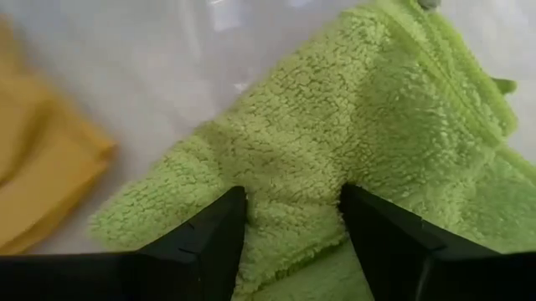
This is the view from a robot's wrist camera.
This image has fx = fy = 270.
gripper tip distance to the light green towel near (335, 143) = 26 mm.
